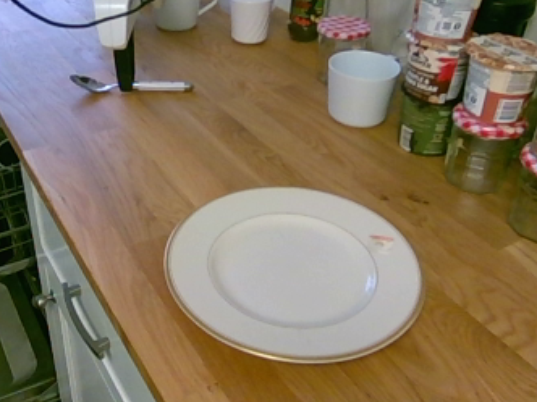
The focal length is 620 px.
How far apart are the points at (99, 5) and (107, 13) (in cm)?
1.5
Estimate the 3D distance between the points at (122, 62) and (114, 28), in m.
0.091
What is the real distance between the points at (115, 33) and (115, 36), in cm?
0.4
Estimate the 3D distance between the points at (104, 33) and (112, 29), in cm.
1.3
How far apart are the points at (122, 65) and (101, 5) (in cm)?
11.9
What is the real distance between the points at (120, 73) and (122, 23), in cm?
11.6
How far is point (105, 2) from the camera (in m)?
0.840
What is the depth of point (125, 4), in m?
0.839
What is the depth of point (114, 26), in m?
0.849
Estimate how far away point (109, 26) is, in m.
0.850
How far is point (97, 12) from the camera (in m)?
0.843
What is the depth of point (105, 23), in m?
0.848
